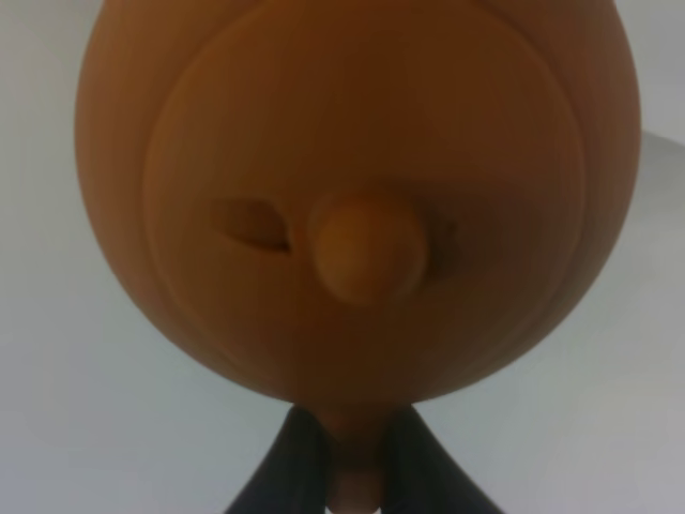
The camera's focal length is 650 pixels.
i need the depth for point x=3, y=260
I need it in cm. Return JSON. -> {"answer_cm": 22.3}
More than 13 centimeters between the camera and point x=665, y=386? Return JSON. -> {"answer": true}
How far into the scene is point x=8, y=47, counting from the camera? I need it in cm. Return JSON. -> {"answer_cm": 19.3}
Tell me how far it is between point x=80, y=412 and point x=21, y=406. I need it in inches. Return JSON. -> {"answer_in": 0.9}
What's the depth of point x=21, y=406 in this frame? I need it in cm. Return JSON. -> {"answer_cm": 25.1}
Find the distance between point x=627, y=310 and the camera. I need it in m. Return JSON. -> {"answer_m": 0.240}
